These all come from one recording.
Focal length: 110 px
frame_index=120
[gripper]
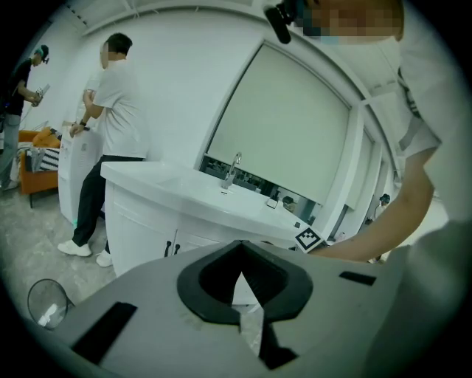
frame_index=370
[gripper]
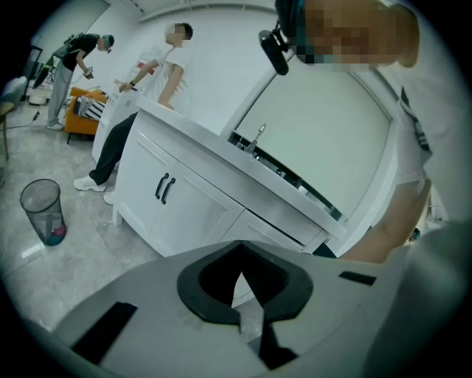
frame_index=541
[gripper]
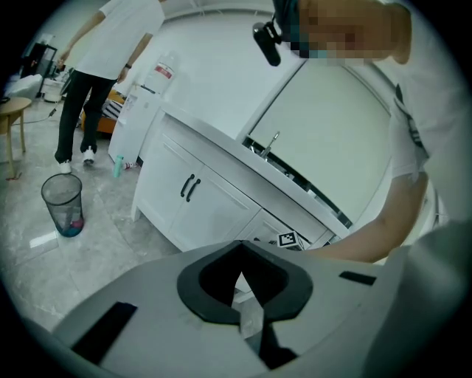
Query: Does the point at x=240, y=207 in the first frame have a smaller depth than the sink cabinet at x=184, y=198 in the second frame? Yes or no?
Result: No.
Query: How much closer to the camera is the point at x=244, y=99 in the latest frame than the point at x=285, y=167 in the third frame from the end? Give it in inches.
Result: 10.4
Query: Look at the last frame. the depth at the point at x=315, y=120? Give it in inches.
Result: 32.1
